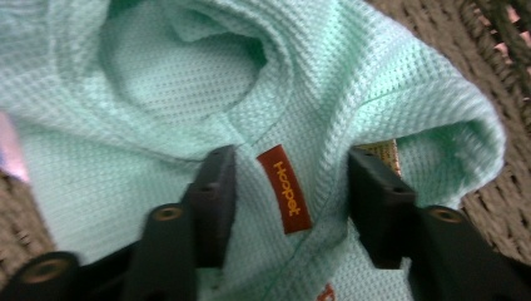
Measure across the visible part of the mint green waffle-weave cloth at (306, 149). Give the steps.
Real size: about 15.4 cm
Opposite edges: (24, 149), (502, 149)
Apparent size = 502 - 24 = 478 px
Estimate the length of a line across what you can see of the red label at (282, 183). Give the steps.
Real size: about 2.9 cm
Opposite edges: (270, 149), (299, 229)
Apparent size = sqrt((299 - 270)^2 + (229 - 149)^2) = 85 px
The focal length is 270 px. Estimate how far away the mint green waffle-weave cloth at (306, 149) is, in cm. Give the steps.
Depth = focal length * real size / apparent size = 270 * 15.4 / 478 = 8.7 cm
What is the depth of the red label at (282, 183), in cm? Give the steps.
Depth = focal length * real size / apparent size = 270 * 2.9 / 85 = 9.2 cm
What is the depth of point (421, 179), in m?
0.097
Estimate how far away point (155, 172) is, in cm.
9.2
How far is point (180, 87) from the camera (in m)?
0.092
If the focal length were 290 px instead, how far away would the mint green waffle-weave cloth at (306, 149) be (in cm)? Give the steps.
Depth = focal length * real size / apparent size = 290 * 15.4 / 478 = 9.3 cm
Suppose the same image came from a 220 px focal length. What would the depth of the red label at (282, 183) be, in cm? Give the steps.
Depth = focal length * real size / apparent size = 220 * 2.9 / 85 = 7.5 cm
